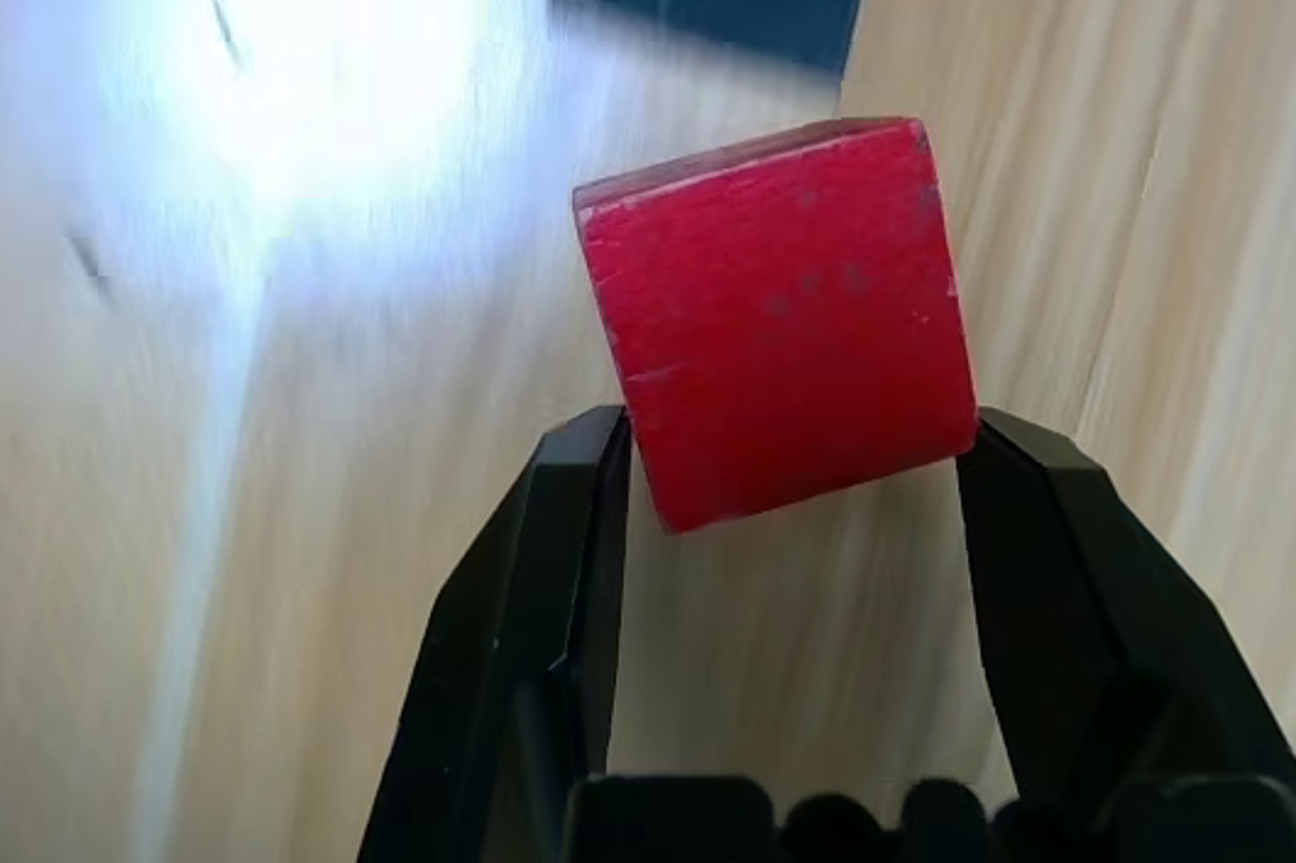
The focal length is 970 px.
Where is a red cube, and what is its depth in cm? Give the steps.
Pixel: (783, 319)
Opposite edges: (615, 364), (955, 273)
Size in pixels = sqrt((955 - 615)**2 + (364 - 273)**2) = 352 px
True size ~ 4.0 cm
Depth = focal length * true size / size in pixels = 970 * 4.0 / 352 = 11.0 cm
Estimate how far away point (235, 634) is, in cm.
15.8
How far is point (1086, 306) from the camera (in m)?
0.170
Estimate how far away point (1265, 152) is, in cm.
17.1
